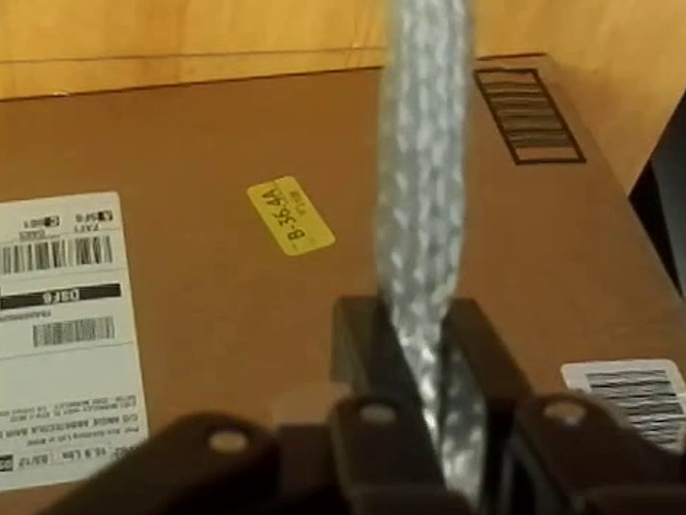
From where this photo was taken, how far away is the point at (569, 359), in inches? 18.3 in
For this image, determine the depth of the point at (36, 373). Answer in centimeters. 42.7 cm
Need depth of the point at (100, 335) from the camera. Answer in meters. 0.444 m
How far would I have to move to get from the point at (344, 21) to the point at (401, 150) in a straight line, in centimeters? 41.4 cm
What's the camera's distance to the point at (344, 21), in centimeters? 55.8 cm
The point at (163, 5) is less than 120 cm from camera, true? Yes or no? Yes
